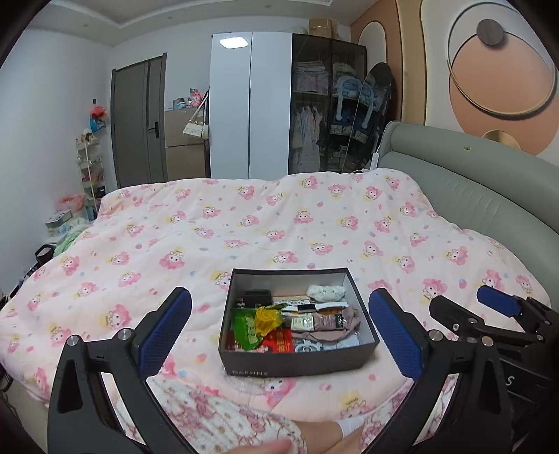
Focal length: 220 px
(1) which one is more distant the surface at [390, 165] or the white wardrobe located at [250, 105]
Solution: white wardrobe located at [250, 105]
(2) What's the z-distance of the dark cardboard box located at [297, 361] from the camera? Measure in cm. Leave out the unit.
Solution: 33.7
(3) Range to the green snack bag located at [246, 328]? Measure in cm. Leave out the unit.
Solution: 42.3
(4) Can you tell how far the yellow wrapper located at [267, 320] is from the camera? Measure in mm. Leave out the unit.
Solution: 394
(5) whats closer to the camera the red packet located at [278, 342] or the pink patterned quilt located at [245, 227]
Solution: red packet
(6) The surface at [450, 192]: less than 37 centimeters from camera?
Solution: No
